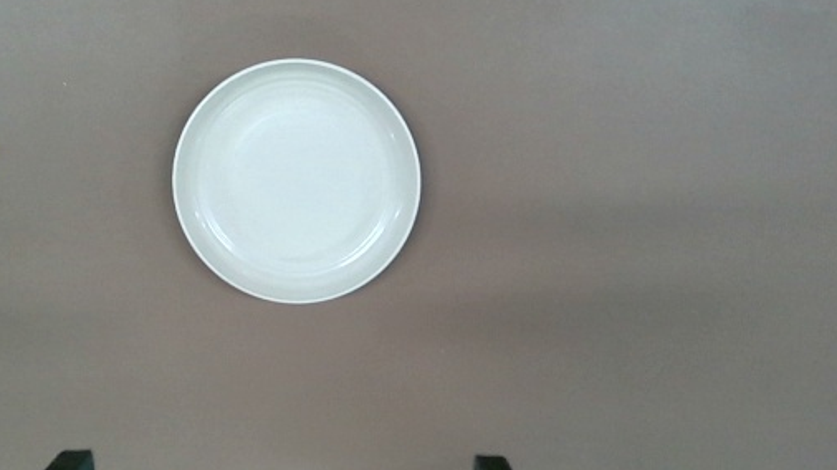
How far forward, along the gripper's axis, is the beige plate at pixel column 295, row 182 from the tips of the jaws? Something like 37.8 cm.
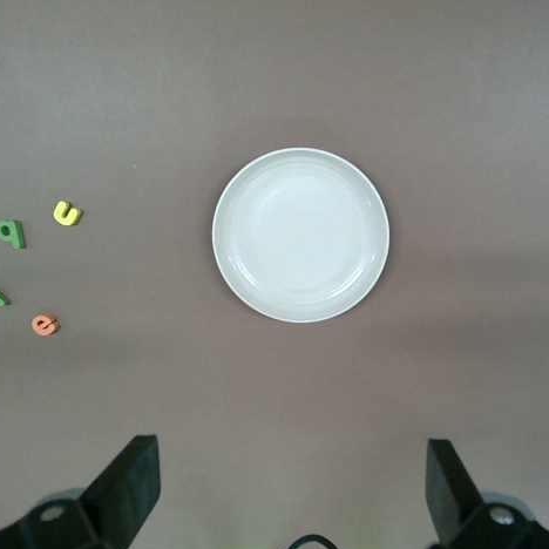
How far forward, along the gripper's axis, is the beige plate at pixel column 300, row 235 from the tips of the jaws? Something like 37.5 cm.
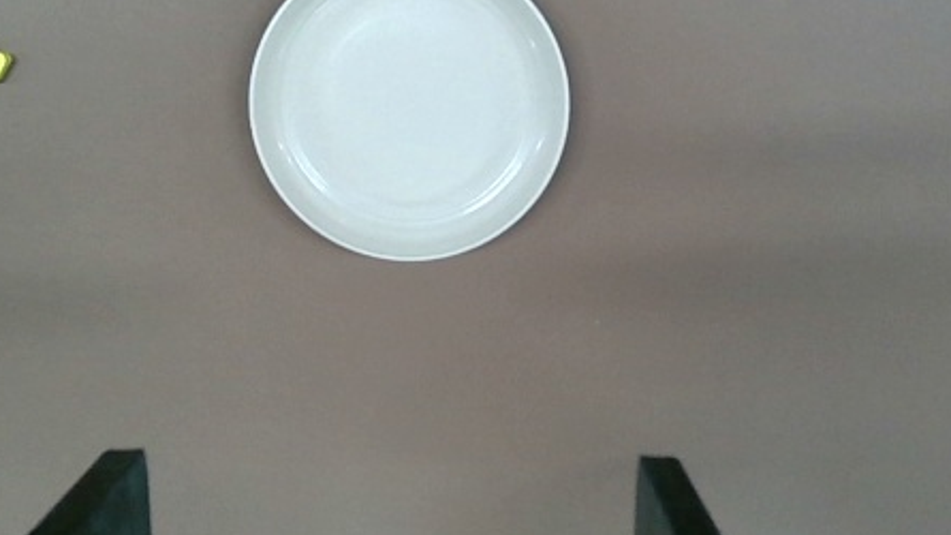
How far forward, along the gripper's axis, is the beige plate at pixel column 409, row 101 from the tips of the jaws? Something like 37.7 cm.
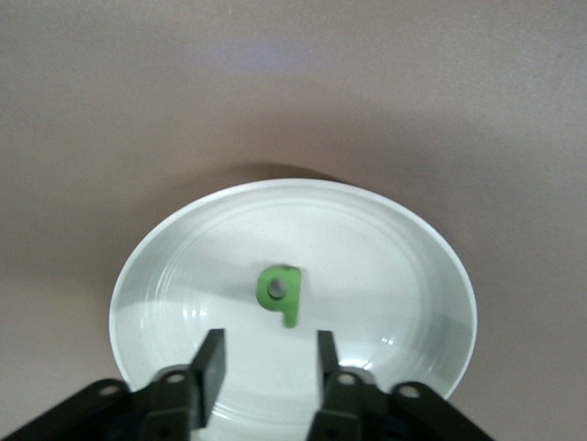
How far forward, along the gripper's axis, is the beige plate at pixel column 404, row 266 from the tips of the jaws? Something like 3.1 cm.
